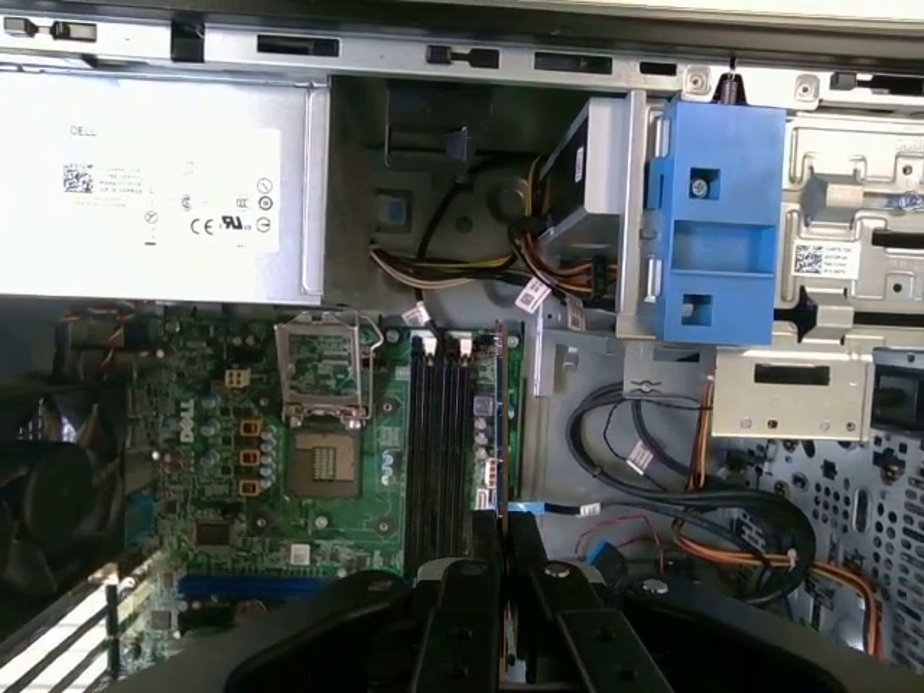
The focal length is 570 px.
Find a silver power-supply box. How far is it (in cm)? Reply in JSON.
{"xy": [146, 172], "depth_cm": 19.7}
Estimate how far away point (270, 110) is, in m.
0.198
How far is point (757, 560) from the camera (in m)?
0.292
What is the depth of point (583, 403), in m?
0.360
